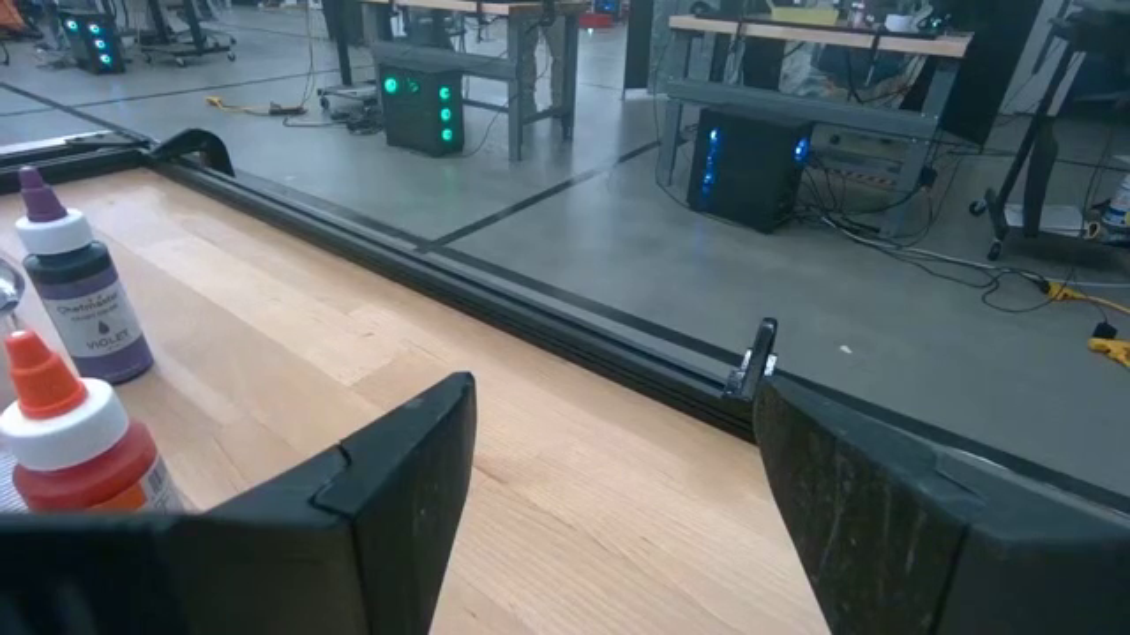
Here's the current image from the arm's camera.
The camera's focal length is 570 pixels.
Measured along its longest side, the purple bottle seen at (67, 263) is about 12 centimeters.
